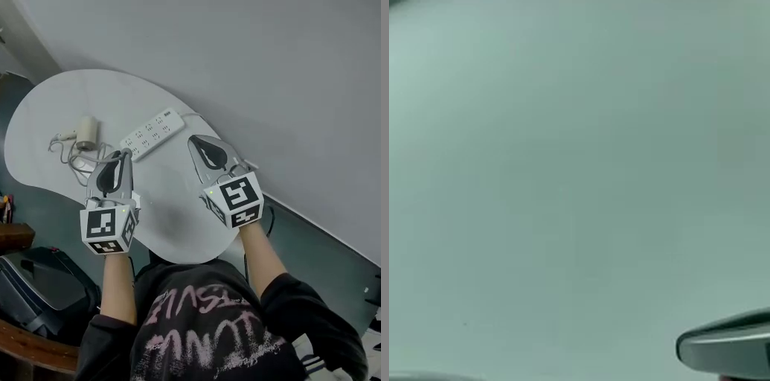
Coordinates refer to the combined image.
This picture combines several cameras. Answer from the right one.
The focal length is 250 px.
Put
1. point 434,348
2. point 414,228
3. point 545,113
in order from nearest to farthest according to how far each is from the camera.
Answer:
point 434,348 → point 414,228 → point 545,113

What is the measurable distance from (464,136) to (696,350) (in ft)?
1.73

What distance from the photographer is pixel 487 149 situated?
48.9 cm

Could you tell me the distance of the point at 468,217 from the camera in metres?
0.44

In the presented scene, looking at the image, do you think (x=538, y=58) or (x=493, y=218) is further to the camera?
(x=538, y=58)

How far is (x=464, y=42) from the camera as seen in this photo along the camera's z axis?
0.60 m

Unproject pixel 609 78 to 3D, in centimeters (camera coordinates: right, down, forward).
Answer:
(6.8, -23.8, 55.4)

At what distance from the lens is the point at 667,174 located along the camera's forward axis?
1.578ft

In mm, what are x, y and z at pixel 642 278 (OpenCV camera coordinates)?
(111, 142, 413)

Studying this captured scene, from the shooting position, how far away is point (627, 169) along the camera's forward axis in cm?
48.0

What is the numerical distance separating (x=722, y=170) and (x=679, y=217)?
0.448ft

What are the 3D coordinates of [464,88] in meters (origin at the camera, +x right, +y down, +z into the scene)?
(-0.250, -0.250, 0.546)

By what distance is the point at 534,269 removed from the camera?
1.344 feet

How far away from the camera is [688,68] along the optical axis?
1.890ft

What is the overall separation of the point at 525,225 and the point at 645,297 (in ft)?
0.80

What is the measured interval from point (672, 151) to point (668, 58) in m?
0.24

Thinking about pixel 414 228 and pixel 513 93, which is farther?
pixel 513 93

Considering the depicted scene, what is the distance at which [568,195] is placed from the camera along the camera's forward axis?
0.46 m

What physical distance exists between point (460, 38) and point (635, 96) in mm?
470

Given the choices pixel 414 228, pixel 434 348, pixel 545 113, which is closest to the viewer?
pixel 434 348

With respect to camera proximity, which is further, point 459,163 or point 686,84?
point 686,84

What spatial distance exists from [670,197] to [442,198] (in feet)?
1.41

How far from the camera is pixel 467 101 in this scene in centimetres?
53.2
